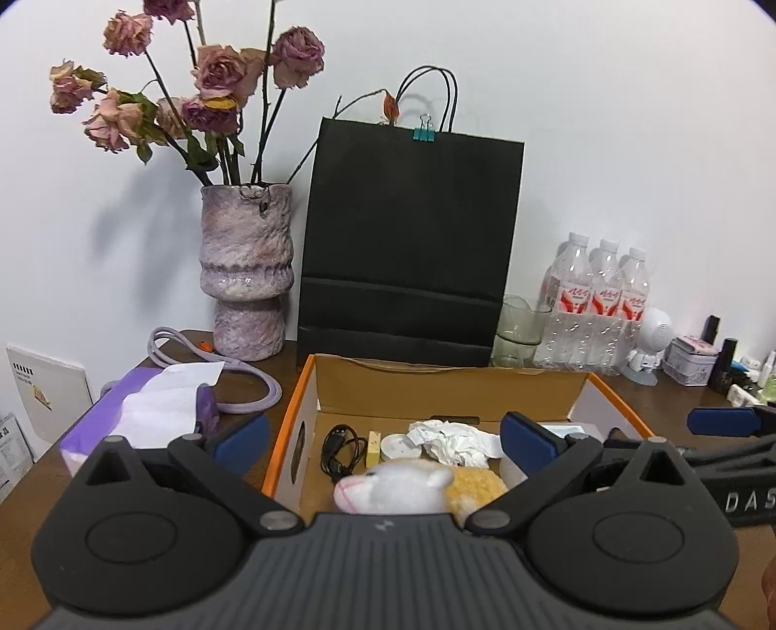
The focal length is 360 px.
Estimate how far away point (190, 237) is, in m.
0.54
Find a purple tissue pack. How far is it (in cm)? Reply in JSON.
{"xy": [98, 423], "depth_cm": 21.1}
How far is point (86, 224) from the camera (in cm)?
52.3
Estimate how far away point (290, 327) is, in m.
0.56
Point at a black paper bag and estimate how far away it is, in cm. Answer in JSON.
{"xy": [408, 237], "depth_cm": 43.1}
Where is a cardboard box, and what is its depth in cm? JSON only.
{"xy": [381, 397], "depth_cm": 39.1}
